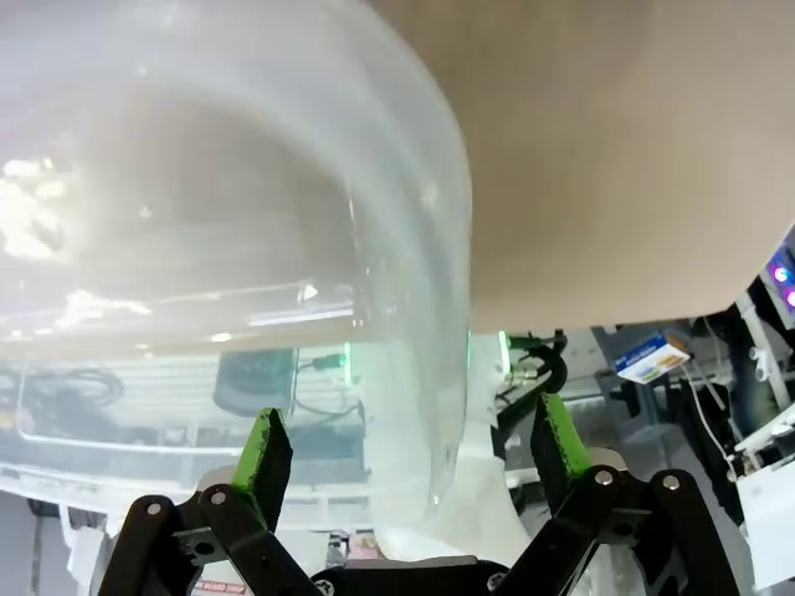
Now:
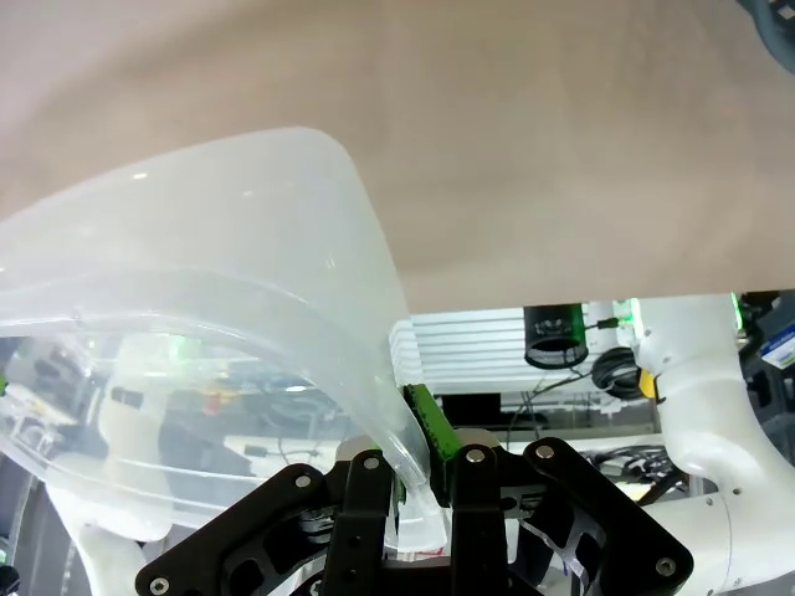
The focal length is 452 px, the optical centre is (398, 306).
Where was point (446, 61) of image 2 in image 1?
out of view
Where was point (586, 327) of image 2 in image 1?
[297, 368]
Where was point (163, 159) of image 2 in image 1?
out of view
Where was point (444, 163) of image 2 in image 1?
out of view
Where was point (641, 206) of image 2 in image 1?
[139, 214]
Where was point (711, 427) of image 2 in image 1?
[421, 526]
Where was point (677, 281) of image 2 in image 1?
[294, 325]
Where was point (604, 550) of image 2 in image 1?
on the gripper
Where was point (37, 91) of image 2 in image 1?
out of view
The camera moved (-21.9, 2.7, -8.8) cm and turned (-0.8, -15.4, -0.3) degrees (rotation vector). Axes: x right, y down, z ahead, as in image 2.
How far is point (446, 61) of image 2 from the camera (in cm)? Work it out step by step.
Match in image 1: out of view, so can't triangulate
Estimated depth ≈ 20.5 cm
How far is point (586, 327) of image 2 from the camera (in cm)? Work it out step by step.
Match in image 1: (297, 368)
Lens distortion: too large to triangulate
Estimated depth ≈ 55.2 cm
